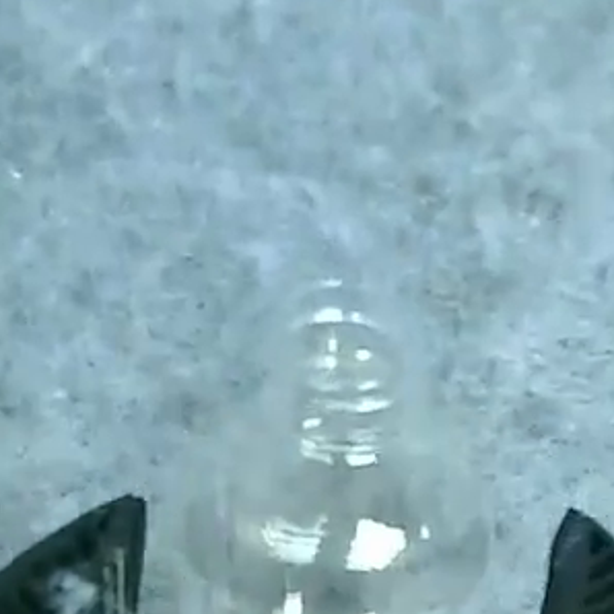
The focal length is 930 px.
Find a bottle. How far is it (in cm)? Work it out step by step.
Position in the image: (336, 532)
Opposite edges: (184, 563), (487, 563)
Span in the image = 487 - 184 = 303 px
Real span ≈ 4.8 cm
Depth = focal length * real span / span in the image = 930 * 4.8 / 303 = 14.7 cm
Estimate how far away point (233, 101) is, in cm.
11.3
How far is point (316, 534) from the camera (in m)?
0.14
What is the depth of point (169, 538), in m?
0.15
